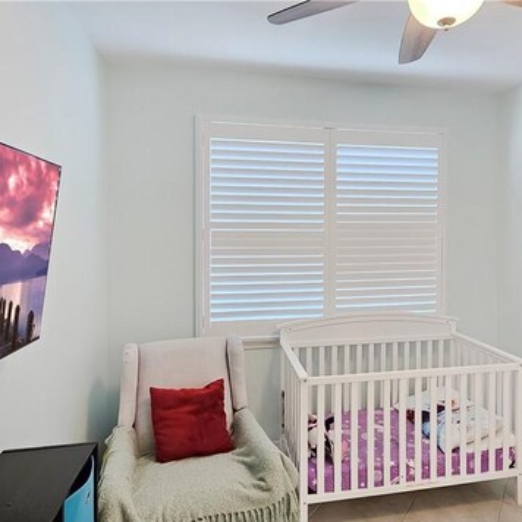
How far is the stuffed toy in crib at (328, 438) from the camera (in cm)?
225.3
